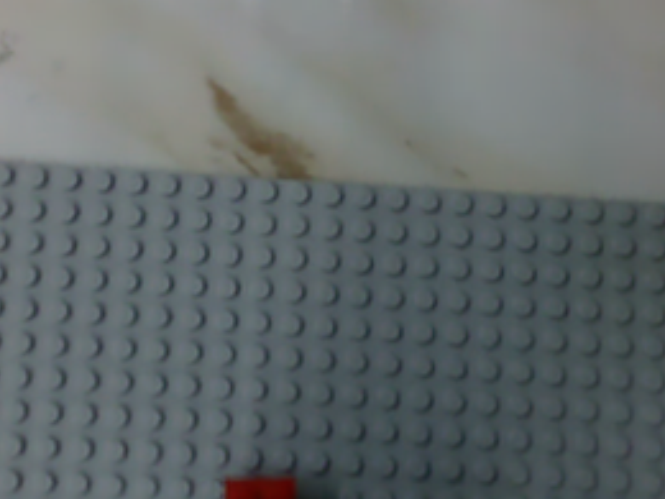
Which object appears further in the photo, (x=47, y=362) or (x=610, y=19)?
(x=610, y=19)

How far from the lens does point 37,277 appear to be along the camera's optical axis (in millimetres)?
273

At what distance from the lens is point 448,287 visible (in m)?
0.283

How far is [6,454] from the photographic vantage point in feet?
0.881

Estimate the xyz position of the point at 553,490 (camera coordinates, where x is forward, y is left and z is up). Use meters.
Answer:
(0.281, -0.053, -0.057)

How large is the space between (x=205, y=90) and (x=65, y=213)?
0.046 meters

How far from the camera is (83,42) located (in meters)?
0.282

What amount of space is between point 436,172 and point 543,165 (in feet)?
0.089

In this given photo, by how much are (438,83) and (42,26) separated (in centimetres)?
10.0

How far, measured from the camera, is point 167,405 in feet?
0.902

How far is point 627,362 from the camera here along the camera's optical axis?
0.938 ft

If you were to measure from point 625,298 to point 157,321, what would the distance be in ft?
0.375

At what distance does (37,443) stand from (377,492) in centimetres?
8.1

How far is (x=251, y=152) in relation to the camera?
284 millimetres

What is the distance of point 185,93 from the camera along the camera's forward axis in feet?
0.929

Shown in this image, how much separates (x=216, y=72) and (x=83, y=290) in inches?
2.47

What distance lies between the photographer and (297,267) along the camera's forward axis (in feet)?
0.919

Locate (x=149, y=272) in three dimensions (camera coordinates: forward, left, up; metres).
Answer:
(0.277, 0.044, -0.006)

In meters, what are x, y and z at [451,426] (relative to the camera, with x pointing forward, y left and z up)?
(0.280, -0.028, -0.042)
